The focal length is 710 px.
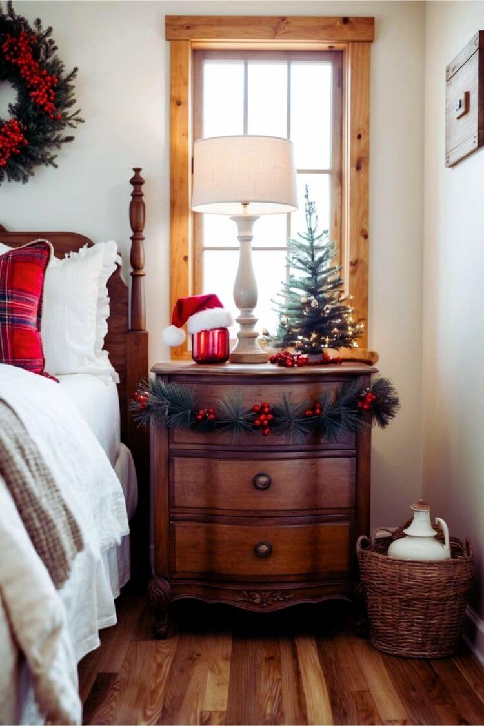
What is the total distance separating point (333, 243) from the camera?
2.50 meters

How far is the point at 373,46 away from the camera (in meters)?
2.75

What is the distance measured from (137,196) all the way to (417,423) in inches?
54.8

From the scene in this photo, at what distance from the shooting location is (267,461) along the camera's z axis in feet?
7.12

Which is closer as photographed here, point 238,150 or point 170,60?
point 238,150

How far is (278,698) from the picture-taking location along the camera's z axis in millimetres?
1824

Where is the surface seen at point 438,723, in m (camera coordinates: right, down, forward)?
(0.47, 0.86, 1.70)

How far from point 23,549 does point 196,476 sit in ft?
3.54

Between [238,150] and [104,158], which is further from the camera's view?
[104,158]

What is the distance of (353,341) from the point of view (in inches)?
97.6

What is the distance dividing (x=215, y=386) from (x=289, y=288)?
550mm

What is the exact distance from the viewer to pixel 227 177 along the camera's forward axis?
233 cm

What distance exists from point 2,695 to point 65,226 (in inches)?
78.8

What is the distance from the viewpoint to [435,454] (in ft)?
8.62

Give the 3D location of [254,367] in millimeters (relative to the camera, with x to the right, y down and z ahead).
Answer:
(39, 14, 2217)

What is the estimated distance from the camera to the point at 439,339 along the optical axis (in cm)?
260

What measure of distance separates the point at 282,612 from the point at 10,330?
1.31 meters

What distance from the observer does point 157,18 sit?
2.75 meters

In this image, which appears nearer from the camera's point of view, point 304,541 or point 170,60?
point 304,541

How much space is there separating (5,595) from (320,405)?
4.01ft

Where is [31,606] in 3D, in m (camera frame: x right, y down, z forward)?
(-0.33, 0.38, 1.11)
